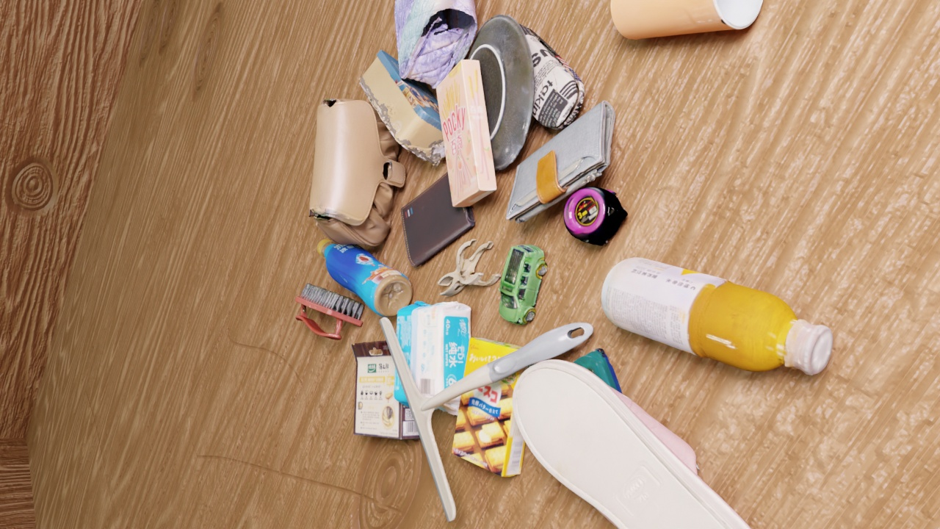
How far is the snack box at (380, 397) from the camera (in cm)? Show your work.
Endpoints: (384, 341), (386, 438)
Real span ≈ 13.0 cm
Span in the image = √((386 − 384)² + (438 − 341)²) = 97 px
Focal length ≈ 670 px
Distance from the camera = focal length × real span ÷ span in the image = 670 × 13.0 ÷ 97 = 89.8 cm
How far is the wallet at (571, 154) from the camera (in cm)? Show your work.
Endpoints: (506, 212), (613, 130)
Real span ≈ 14.1 cm
Span in the image = √((613 − 506)² + (212 − 130)²) = 135 px
Distance from the camera = focal length × real span ÷ span in the image = 670 × 14.1 ÷ 135 = 70.0 cm
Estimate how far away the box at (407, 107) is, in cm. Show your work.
Endpoints: (362, 73), (444, 156)
Real span ≈ 15.8 cm
Span in the image = √((444 − 362)² + (156 − 73)²) = 117 px
Distance from the camera = focal length × real span ÷ span in the image = 670 × 15.8 ÷ 117 = 90.5 cm
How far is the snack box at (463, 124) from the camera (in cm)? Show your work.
Endpoints: (456, 64), (476, 203)
Real span ≈ 16.8 cm
Span in the image = √((476 − 456)² + (203 − 64)²) = 140 px
Distance from the camera = focal length × real span ÷ span in the image = 670 × 16.8 ÷ 140 = 80.4 cm
